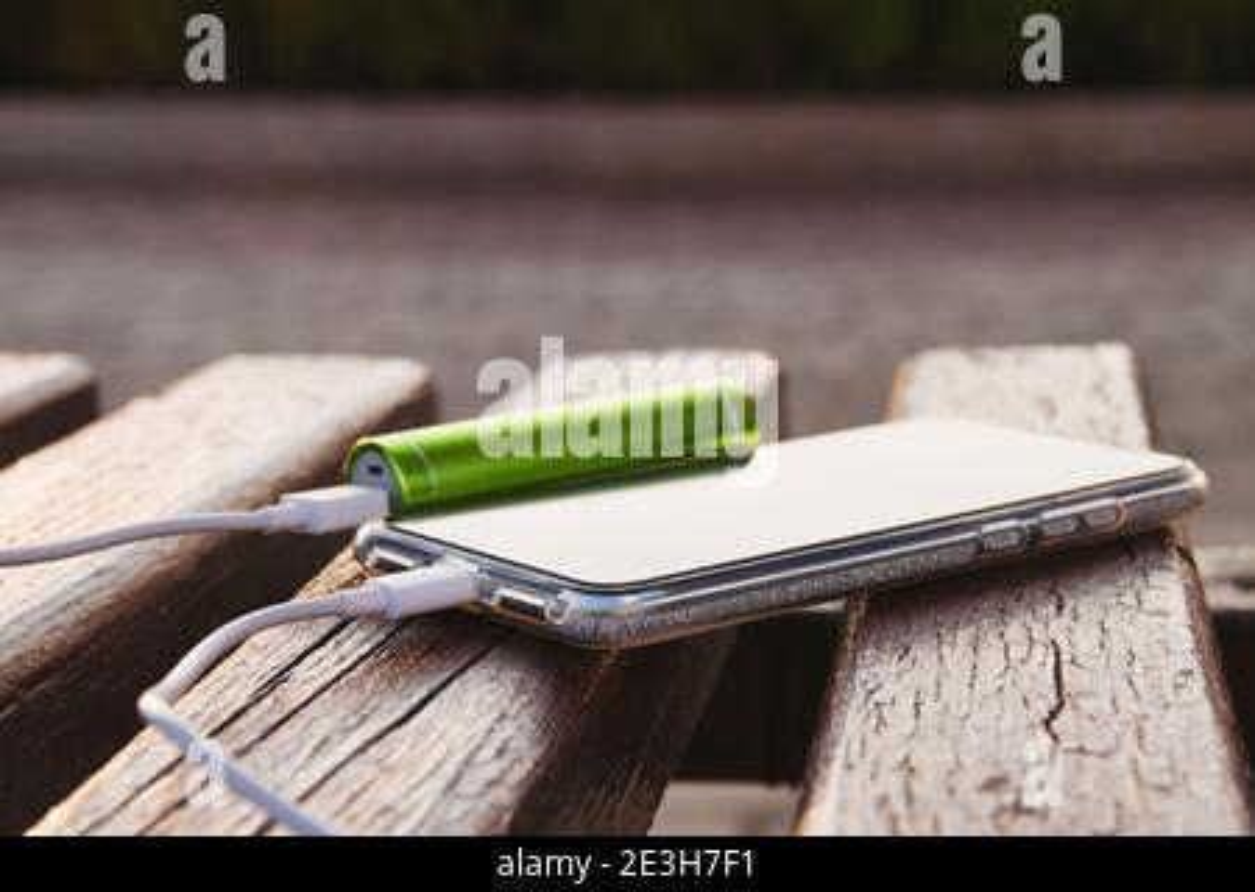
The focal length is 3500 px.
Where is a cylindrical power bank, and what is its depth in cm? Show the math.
Position in the image: (559, 444)
Endpoints: (350, 478), (757, 416)
Apparent size = sqrt((757 - 350)**2 + (478 - 416)**2) = 412 px
Physical size ~ 8.2 cm
Depth = focal length * physical size / apparent size = 3500 * 8.2 / 412 = 69.7 cm
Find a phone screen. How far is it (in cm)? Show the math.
Position in the image: (785, 500)
Endpoints: (394, 528), (1181, 461)
Apparent size = sqrt((1181 - 394)**2 + (528 - 461)**2) = 790 px
Physical size ~ 15.4 cm
Depth = focal length * physical size / apparent size = 3500 * 15.4 / 790 = 68.2 cm
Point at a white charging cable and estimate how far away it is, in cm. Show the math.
Position in the image: (238, 631)
Endpoints: (182, 751), (455, 564)
Apparent size = sqrt((455 - 182)**2 + (751 - 564)**2) = 331 px
Physical size ~ 5.9 cm
Depth = focal length * physical size / apparent size = 3500 * 5.9 / 331 = 62.4 cm
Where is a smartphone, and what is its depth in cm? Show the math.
Position in the image: (785, 531)
Endpoints: (366, 564), (1203, 480)
Apparent size = sqrt((1203 - 366)**2 + (564 - 480)**2) = 841 px
Physical size ~ 15.9 cm
Depth = focal length * physical size / apparent size = 3500 * 15.9 / 841 = 66.2 cm
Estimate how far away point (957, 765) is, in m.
0.57
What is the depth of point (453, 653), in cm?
61.9
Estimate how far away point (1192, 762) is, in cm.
57.0
